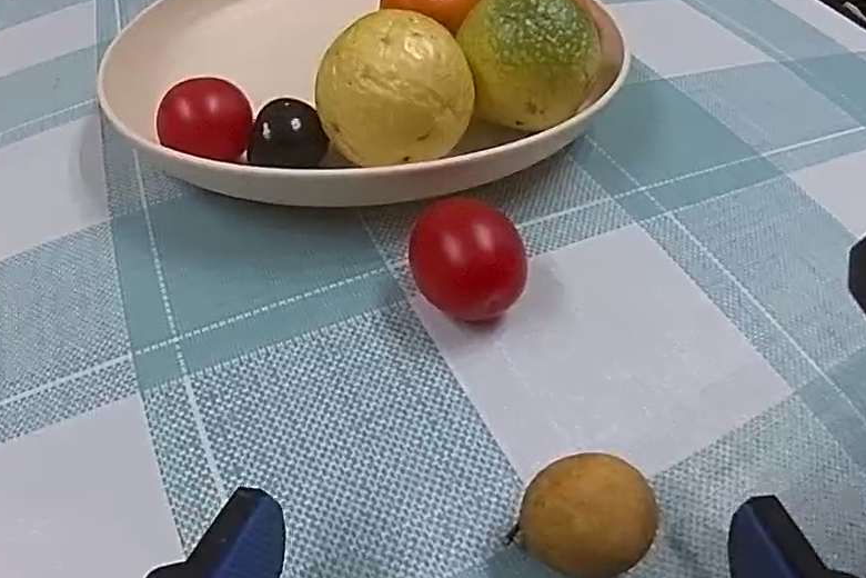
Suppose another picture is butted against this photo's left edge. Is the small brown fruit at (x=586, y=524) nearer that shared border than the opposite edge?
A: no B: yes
A: no
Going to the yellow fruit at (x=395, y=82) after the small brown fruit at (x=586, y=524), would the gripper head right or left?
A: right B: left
B: left
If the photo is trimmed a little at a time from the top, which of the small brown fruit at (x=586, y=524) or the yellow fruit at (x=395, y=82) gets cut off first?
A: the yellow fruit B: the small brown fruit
A: the yellow fruit
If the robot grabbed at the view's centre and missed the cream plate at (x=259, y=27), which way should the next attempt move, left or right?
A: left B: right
A: left
